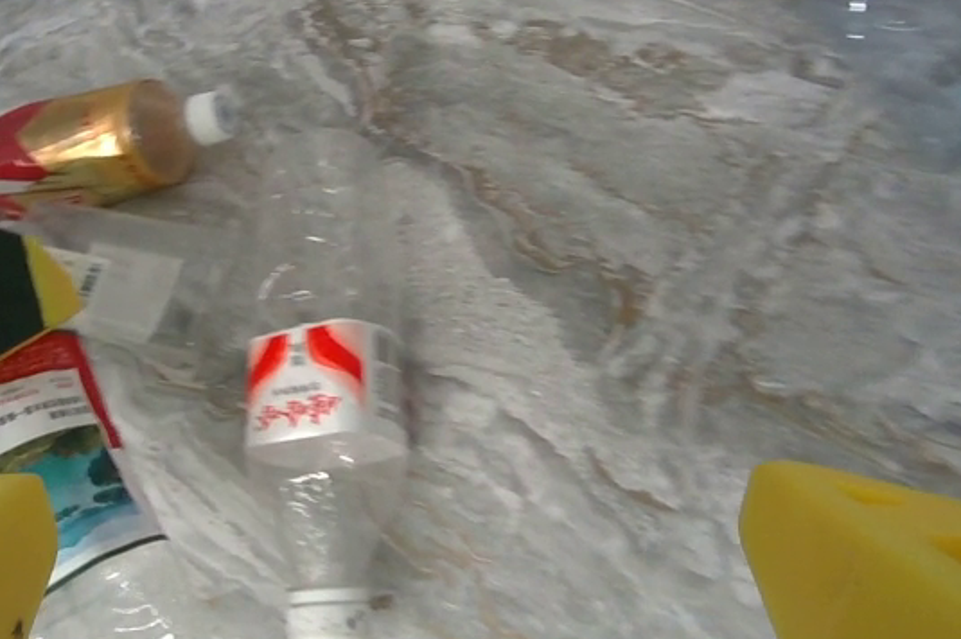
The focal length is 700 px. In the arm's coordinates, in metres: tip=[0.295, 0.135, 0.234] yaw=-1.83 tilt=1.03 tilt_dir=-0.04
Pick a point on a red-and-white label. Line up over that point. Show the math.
Red-and-white label: pixel (322, 379)
Going straight down, the gripper lands at: (589, 601)
Gap right in the picture ≈ -0.087 m
Gap up in the picture ≈ 0.081 m
Picture right, in the arm's axes = (cos(yaw), sin(yaw)) = (cos(-1.83), sin(-1.83)) = (-0.256, -0.967)
Picture up, in the arm's axes = (-sin(yaw), cos(yaw)) = (0.967, -0.256)
Move = gap right × picture right + gap up × picture up = -0.087 × (-0.256, -0.967) + 0.081 × (0.967, -0.256) = (0.101, 0.063) m
Target = tip + move = (0.295, 0.135) + (0.101, 0.063) = (0.396, 0.198) m
Length of the move = √(0.101² + 0.063²) = 0.119 m
Already lined up (within 0.02 m)? 0.119 ≥ 0.02, so no
